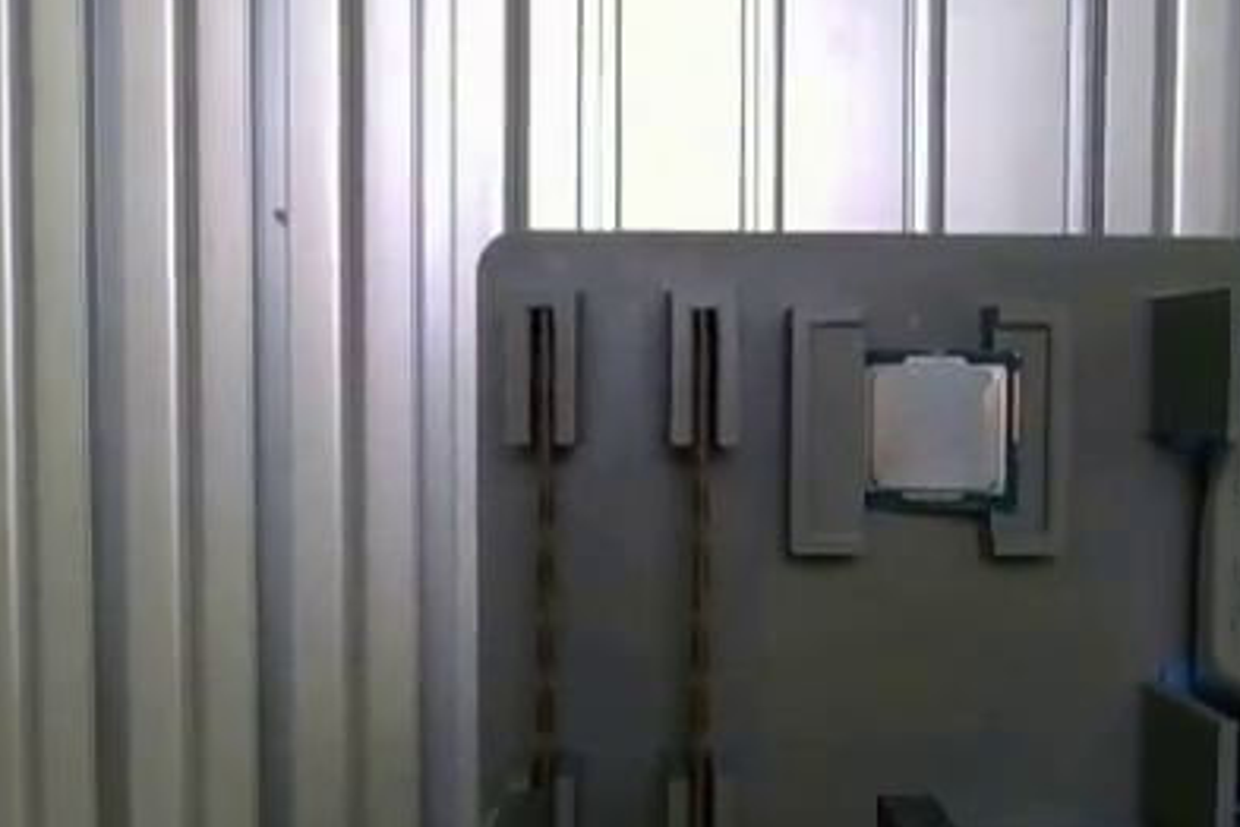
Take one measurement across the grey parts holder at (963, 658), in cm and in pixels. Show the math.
True size ≈ 16.9 cm
Opposite edges: (481, 644), (1188, 649)
Apparent size = √((1188 - 481)² + (649 - 644)²) = 707 px
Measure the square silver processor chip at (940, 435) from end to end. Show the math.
True size ≈ 3.3 cm
Opposite edges: (940, 358), (940, 500)
Apparent size = 500 - 358 = 142 px
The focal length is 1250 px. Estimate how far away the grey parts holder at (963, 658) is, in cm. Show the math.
Distance from the camera = focal length · true size / apparent size = 1250 · 16.9 / 707 = 29.9 cm
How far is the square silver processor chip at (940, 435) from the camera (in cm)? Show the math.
Distance from the camera = focal length · true size / apparent size = 1250 · 3.3 / 142 = 29.0 cm
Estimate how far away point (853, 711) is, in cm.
29.8
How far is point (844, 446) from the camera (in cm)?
28.9
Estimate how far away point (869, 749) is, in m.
0.30
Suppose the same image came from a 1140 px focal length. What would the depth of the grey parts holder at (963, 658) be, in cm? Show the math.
Distance from the camera = focal length · true size / apparent size = 1140 · 16.9 / 707 = 27.3 cm
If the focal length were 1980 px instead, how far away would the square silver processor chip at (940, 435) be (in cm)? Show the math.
Distance from the camera = focal length · true size / apparent size = 1980 · 3.3 / 142 = 46.0 cm
